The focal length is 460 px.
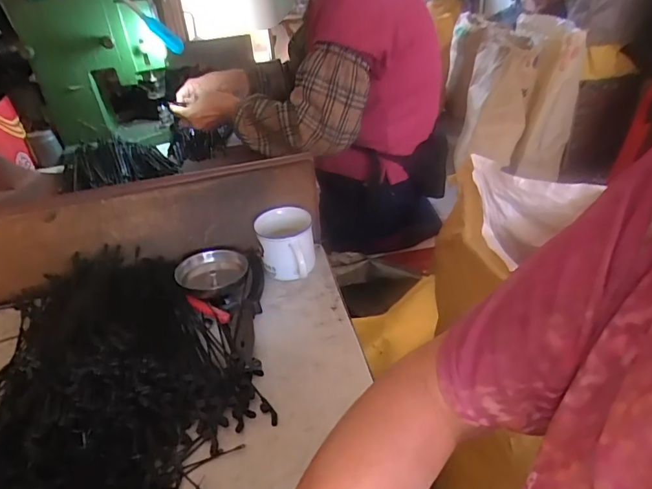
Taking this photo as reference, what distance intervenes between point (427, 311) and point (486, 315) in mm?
396

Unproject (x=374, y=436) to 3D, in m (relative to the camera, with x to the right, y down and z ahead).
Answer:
(0.029, 0.115, 0.278)

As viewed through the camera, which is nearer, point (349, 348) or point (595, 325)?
point (595, 325)

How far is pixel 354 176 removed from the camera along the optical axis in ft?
2.785

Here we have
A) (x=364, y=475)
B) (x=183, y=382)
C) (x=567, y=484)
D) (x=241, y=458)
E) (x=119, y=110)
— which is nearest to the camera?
(x=567, y=484)

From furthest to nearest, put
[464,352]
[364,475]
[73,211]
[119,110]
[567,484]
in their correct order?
[119,110] → [73,211] → [464,352] → [364,475] → [567,484]

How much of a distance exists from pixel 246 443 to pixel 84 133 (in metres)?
0.747

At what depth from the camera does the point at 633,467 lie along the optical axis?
18.0 centimetres

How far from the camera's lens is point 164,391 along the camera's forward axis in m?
0.386

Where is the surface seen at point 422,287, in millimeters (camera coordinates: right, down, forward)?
(147, 66, 709)

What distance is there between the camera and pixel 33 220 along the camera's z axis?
1.650 ft

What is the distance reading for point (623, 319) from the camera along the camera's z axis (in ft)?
0.670

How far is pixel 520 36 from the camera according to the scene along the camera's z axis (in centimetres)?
176.7

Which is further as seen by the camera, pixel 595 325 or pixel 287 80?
pixel 287 80

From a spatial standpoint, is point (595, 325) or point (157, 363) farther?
point (157, 363)

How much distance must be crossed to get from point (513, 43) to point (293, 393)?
1.795 m

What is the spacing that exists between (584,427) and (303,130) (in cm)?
59.8

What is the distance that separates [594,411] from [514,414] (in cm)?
6.6

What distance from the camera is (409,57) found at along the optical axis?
2.762 feet

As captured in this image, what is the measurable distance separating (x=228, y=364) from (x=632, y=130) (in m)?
2.041

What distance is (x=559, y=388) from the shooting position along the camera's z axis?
0.249 meters

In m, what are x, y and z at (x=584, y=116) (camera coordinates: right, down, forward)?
(1.014, -0.501, 1.829)

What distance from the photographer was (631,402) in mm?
188
